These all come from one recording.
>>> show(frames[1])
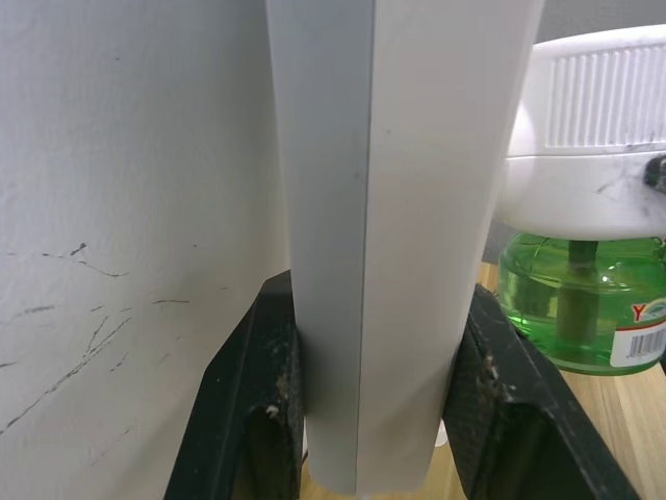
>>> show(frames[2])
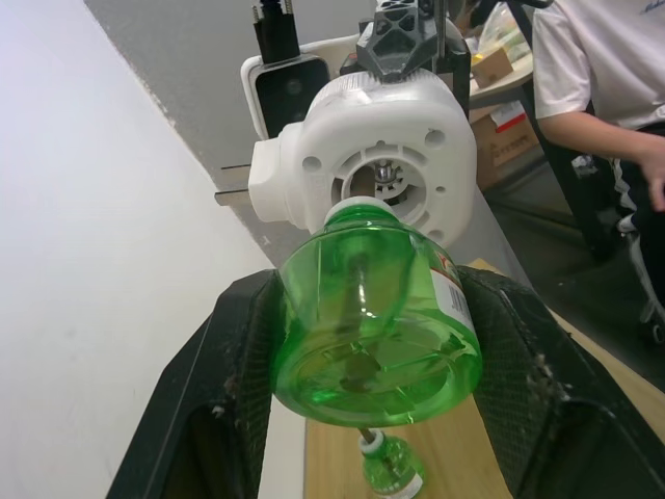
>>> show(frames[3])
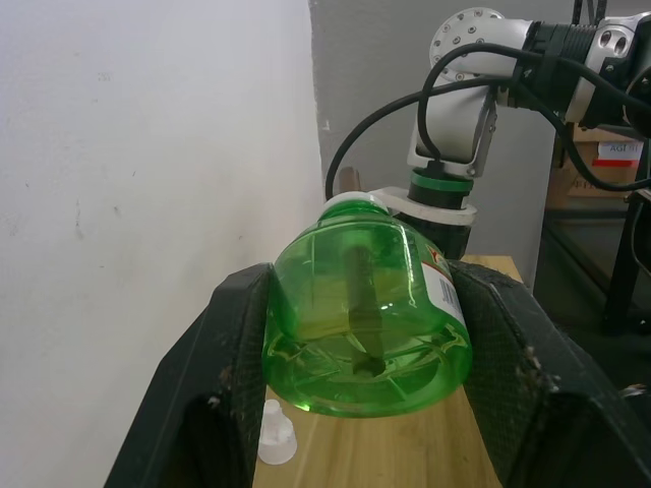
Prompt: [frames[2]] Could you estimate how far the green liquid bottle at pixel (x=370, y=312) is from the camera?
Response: 7.3cm.

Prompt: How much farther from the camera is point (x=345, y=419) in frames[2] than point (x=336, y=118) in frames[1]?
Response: 3.9cm.

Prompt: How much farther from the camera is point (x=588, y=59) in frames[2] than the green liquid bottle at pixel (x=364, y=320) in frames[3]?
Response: 77.3cm.

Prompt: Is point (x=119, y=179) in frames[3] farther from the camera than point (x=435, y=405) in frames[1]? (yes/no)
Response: Yes.

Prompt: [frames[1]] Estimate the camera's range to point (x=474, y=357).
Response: 6.3cm.

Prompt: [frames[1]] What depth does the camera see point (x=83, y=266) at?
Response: 14.4cm.

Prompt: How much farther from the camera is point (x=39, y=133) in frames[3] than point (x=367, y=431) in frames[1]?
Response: 12.2cm.

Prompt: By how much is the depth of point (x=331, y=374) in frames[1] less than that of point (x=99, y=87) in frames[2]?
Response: 47.1cm.

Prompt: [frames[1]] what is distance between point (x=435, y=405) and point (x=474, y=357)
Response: 1.5cm.

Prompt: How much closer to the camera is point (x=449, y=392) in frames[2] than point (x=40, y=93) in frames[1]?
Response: 3.3cm.

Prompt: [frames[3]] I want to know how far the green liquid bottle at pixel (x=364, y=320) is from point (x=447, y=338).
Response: 1.6cm.

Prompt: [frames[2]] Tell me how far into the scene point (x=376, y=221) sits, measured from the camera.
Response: 9.3cm.

